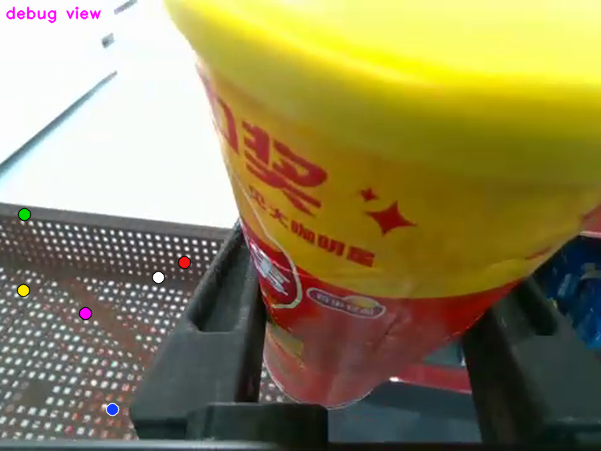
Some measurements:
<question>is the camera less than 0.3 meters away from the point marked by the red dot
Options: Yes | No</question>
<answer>No</answer>
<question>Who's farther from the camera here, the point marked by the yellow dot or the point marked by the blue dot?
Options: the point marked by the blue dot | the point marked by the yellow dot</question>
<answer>the point marked by the yellow dot</answer>
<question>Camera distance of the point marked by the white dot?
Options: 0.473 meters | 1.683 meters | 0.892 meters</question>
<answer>0.473 meters</answer>
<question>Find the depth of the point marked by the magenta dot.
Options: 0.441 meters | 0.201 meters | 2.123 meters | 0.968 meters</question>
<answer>0.441 meters</answer>
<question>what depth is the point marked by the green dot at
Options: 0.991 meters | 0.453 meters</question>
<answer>0.453 meters</answer>
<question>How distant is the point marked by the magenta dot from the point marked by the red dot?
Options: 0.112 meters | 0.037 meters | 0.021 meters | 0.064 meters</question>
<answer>0.112 meters</answer>
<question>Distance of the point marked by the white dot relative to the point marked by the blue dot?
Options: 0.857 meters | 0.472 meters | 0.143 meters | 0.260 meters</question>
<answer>0.143 meters</answer>
